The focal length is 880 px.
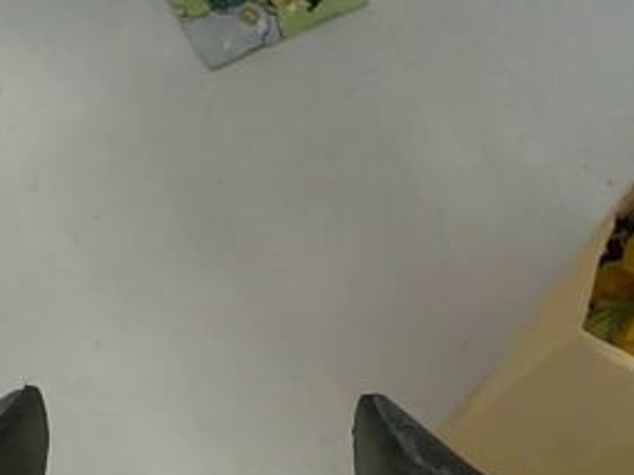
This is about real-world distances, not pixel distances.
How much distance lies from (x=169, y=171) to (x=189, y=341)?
98 mm

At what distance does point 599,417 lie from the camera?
262mm

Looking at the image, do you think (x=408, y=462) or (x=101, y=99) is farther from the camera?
(x=101, y=99)

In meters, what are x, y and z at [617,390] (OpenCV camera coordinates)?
(0.082, 0.042, 0.245)

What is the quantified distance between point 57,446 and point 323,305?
151 mm

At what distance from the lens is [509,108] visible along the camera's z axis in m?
0.513

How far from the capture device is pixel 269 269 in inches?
18.05

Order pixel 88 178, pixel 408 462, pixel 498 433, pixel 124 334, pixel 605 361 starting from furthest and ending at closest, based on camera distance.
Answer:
pixel 88 178 > pixel 124 334 > pixel 498 433 > pixel 605 361 > pixel 408 462

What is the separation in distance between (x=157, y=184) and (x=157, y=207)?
0.014 m

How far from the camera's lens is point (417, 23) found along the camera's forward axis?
0.533 m

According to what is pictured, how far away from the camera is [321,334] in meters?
0.446

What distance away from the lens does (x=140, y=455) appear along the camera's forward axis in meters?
0.411

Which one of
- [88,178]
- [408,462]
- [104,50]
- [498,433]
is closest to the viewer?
[408,462]

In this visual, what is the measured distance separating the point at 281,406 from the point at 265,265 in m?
0.076

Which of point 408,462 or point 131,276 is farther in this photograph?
point 131,276

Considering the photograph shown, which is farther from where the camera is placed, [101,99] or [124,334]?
[101,99]

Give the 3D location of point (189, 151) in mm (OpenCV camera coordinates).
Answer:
(-71, -47, 484)

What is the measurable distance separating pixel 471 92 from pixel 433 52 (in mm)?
33

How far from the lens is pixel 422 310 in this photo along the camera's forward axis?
45.6 centimetres

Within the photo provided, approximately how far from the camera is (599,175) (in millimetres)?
499

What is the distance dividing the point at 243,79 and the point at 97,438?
21.8 centimetres

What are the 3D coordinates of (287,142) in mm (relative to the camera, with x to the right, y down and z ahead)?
(-17, -52, 491)

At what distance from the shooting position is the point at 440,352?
447mm
